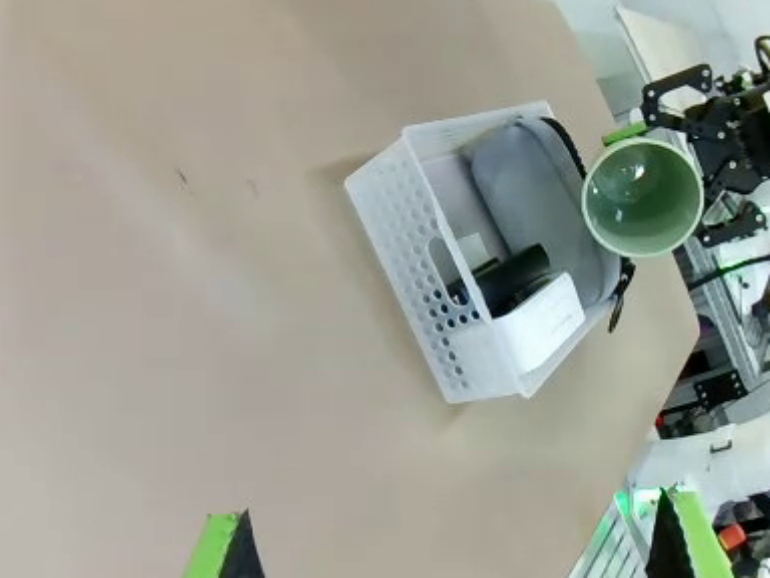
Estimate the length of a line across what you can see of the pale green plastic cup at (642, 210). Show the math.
True size ≈ 8.7 cm
Endpoints: (642, 139), (642, 255)
Size in pixels = 255 − 139 = 116 px
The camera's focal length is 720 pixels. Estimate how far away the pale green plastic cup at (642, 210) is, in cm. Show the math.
Distance from the camera = focal length × true size / size in pixels = 720 × 8.7 / 116 = 54.0 cm
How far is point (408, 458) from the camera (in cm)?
51.6
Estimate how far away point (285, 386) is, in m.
0.447
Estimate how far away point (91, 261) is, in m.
0.364
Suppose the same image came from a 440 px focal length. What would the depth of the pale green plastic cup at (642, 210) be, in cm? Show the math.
Distance from the camera = focal length × true size / size in pixels = 440 × 8.7 / 116 = 33.0 cm
